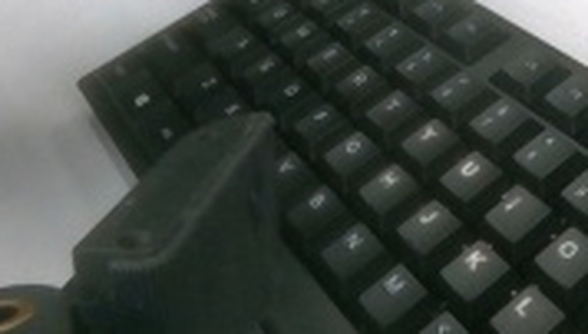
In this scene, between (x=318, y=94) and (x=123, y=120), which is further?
(x=123, y=120)

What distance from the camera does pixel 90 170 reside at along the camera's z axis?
0.283 m

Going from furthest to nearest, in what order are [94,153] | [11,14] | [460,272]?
[11,14], [94,153], [460,272]

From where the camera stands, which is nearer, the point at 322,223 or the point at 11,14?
the point at 322,223

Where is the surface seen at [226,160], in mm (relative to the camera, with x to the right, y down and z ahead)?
(-7, -1, 89)

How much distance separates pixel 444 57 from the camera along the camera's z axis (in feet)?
0.750

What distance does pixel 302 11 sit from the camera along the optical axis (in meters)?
0.276

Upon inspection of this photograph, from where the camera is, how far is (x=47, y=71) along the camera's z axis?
0.336m

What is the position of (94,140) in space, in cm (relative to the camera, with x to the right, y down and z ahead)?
(-7.3, -1.1, 29.4)

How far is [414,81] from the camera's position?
227 millimetres

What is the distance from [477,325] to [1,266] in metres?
0.167

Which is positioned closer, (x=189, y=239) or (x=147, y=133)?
(x=189, y=239)

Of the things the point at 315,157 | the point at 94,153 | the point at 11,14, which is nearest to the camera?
the point at 315,157

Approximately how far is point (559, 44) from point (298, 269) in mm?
128

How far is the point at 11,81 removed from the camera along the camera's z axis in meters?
0.339

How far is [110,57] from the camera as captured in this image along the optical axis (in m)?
0.329

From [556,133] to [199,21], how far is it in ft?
0.498

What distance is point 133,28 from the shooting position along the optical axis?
33.9 centimetres

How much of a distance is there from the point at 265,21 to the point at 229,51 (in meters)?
0.018

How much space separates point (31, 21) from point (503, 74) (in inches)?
9.68

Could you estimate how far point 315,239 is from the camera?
203mm

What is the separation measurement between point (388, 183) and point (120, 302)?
0.139 meters

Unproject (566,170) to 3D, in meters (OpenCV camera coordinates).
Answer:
(0.074, 0.001, 0.186)
